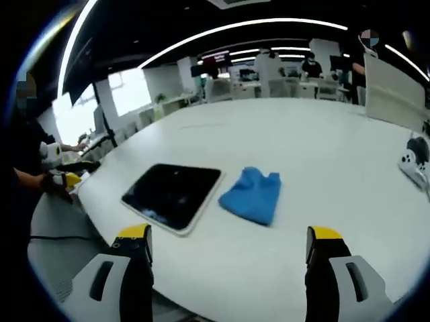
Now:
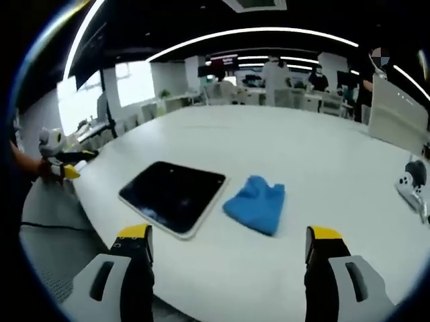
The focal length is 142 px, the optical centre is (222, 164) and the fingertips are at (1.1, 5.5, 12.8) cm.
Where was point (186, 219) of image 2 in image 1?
[183, 216]
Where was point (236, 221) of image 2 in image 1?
[231, 213]
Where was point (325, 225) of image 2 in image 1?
[325, 222]
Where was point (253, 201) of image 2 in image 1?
[248, 192]
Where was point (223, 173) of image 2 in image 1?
[218, 168]
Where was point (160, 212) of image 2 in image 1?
[160, 212]
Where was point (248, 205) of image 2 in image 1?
[243, 197]
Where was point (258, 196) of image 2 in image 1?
[252, 187]
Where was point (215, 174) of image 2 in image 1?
[210, 169]
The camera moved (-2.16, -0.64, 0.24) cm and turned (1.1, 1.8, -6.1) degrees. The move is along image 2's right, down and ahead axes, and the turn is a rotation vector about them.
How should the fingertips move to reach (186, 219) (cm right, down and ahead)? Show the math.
In image 1: (183, 216)
Lens distortion: small
With the camera's turn undone = (183, 216) rotated by (-1.1, -1.8, 6.1) degrees = (172, 215)
Shift in x = 172 - 186 = -14 px
Pixels from centre = 172 - 222 = -50 px
Depth = (focal length × move right - pixels from centre × move ahead) / shift = (142 × (-2.16) - (-50) × 0.24) / (-14) = (-306.72 - (-12)) / (-14) = -294.72 / (-14) = 21.1 cm
Right of the camera ≈ -5.9 cm
Down from the camera ≈ 8.9 cm
From the fingertips = (right, down, depth) - fingertips = (-5.9, 8.9, 21.1) - (1.1, 5.5, 12.8) = (-7.0, 3.4, 8.3) cm
Would closing now pinch that exact spot? no
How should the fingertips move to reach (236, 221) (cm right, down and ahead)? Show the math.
In image 1: (231, 213)
Lens distortion: small
With the camera's turn undone = (231, 213) rotated by (-1.1, -1.8, 6.1) degrees = (221, 216)
Shift in x = 221 - 236 = -15 px
Pixels from centre = 221 - 222 = -1 px
Depth = (focal length × move right - pixels from centre × move ahead) / shift = (142 × (-2.16) - (-1) × 0.24) / (-15) = (-306.72 - (-0.24)) / (-15) = -306.48 / (-15) = 20.4 cm
Right of the camera ≈ 2.0 cm
Down from the camera ≈ 8.8 cm
From the fingertips = (right, down, depth) - fingertips = (2.0, 8.8, 20.4) - (1.1, 5.5, 12.8) = (0.9, 3.3, 7.6) cm
Would closing now pinch that exact spot? no
